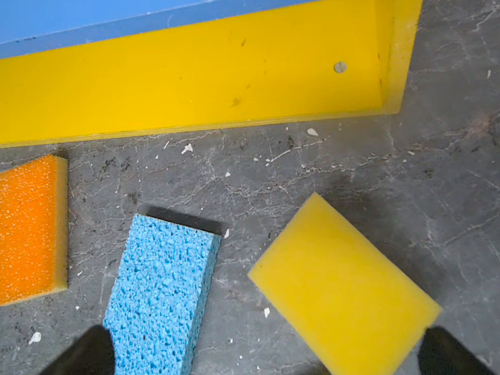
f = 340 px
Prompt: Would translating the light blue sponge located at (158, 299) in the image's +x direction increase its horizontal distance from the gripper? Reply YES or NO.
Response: NO.

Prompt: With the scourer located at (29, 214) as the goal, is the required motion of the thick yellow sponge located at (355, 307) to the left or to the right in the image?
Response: Left.

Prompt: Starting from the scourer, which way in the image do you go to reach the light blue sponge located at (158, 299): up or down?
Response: Down.

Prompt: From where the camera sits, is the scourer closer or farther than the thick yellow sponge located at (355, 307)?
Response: Farther.

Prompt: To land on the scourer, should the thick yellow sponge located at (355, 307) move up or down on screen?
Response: Up.

